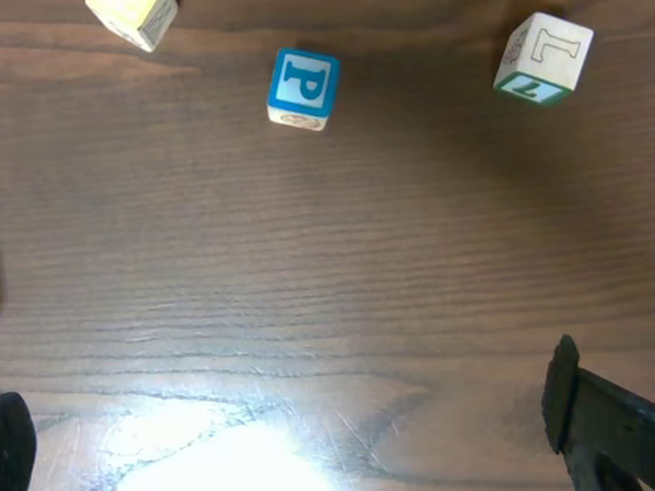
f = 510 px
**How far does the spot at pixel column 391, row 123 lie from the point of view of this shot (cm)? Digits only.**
27.8

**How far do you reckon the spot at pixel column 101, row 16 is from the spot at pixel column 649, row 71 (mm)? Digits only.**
291

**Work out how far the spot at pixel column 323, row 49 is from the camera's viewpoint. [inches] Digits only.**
10.8

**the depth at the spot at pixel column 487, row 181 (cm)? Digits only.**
28.3

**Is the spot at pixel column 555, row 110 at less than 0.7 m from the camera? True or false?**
True

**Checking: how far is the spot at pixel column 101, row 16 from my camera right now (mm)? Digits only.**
243

